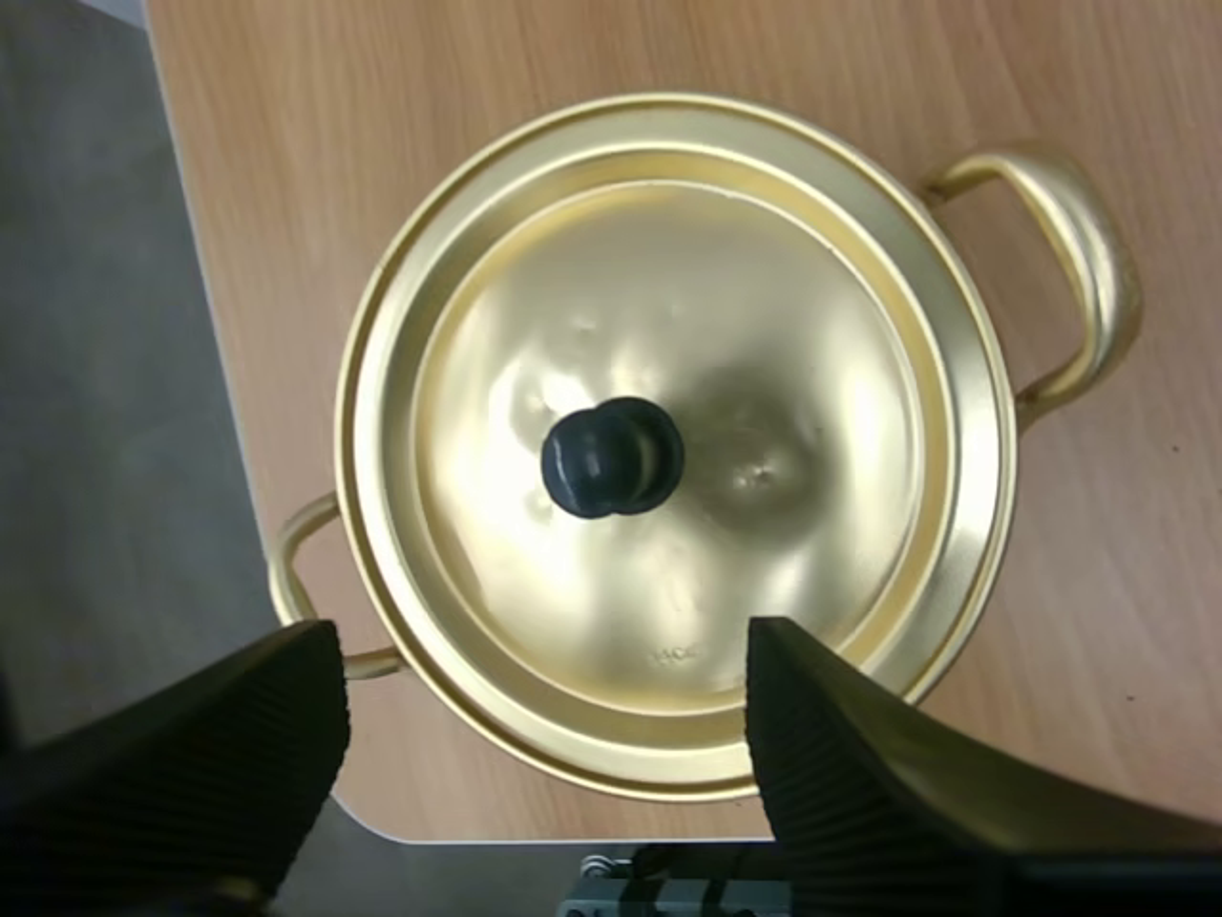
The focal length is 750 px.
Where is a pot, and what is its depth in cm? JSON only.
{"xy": [1087, 237], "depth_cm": 12.5}
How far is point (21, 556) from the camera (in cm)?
148.4
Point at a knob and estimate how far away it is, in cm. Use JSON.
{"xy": [611, 461], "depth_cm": 15.3}
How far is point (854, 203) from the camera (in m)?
0.156
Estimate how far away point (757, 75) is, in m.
0.230
